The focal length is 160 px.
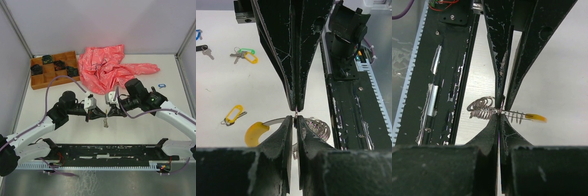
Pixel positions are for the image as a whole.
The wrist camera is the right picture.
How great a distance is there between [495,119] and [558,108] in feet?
0.887

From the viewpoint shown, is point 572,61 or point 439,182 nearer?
point 439,182

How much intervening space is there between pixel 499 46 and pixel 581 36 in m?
0.366

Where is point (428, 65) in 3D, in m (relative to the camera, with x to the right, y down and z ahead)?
(-0.143, -0.076, 0.381)

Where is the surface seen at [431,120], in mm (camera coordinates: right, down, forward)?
(-129, 50, 360)

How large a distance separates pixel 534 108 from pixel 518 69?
0.253 metres

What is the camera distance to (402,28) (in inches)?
15.83

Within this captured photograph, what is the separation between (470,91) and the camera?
36.9 centimetres

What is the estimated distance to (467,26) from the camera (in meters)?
0.394

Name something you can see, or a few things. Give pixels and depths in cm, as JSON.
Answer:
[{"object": "coil", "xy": [482, 110], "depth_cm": 17.2}]

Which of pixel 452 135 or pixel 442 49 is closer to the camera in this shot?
pixel 452 135

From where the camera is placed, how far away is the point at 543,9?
8.3cm

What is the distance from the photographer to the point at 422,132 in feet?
1.166

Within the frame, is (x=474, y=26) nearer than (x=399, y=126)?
No

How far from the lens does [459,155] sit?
0.033 metres

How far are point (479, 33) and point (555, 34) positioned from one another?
7.33 inches

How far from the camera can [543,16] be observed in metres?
0.086

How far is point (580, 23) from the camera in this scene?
0.380 metres
